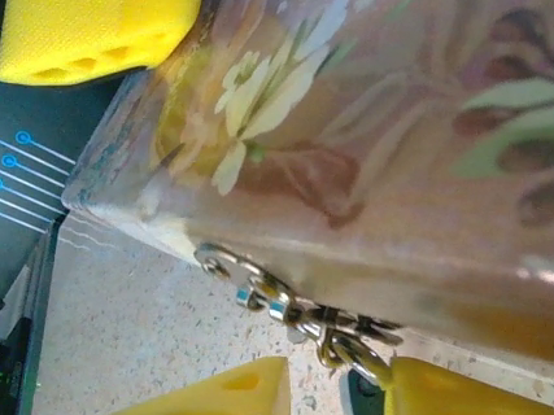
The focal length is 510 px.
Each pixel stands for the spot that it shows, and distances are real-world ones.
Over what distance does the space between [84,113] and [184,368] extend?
554 millimetres

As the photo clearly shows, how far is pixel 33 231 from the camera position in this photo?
750 mm

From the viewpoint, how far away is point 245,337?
0.210 m

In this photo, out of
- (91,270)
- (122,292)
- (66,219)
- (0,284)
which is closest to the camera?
(122,292)

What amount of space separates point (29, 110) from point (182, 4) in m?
0.646

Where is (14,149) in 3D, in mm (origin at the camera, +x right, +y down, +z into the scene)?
(-344, -77, 701)

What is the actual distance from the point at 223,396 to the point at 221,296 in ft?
0.553

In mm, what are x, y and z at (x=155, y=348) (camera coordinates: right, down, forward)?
(-64, 74, 278)

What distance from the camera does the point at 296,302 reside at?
0.077m

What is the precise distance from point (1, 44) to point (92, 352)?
0.868 ft

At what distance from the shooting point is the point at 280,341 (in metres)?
0.190

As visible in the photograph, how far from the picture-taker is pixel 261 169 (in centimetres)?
6.8

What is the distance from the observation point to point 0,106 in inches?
26.61

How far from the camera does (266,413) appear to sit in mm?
70

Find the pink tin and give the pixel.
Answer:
(493, 70)

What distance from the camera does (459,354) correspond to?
0.125m

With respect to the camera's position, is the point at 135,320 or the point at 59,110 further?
the point at 59,110

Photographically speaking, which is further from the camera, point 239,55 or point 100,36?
point 100,36

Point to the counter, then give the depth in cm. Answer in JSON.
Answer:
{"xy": [144, 357], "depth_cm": 28.3}
